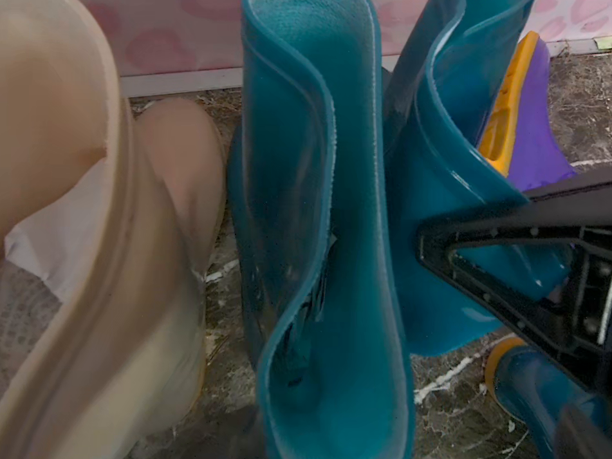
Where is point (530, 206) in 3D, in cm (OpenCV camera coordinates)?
(7.8, -0.7, 13.7)

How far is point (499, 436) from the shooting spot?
0.37 metres

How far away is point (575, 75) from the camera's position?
0.47m

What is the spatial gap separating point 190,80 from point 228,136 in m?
0.08

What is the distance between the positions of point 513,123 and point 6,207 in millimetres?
354

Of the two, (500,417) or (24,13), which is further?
(500,417)

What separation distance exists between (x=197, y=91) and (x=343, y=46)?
1.105 feet

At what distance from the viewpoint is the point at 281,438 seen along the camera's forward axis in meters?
0.13

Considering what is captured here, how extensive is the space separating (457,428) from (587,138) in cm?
34.1

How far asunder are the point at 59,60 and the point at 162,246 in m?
0.07

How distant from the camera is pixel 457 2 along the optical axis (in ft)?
0.48

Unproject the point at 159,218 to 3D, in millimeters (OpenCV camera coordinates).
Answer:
(-48, -5, 168)

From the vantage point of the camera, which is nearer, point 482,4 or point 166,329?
point 482,4

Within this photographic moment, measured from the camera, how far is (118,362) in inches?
6.12

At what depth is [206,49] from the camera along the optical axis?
1.444 feet

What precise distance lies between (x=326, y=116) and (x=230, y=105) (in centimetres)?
32.6

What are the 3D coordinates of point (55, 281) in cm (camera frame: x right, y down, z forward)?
(-8.3, 1.5, 17.7)

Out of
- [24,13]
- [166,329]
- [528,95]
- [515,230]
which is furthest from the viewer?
[528,95]

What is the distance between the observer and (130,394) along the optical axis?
0.562 feet

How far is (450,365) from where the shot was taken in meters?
0.38

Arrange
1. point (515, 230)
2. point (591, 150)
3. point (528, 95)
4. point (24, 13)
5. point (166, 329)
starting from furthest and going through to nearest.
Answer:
point (591, 150) → point (528, 95) → point (166, 329) → point (24, 13) → point (515, 230)

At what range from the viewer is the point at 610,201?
118mm

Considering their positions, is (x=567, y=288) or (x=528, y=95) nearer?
(x=567, y=288)
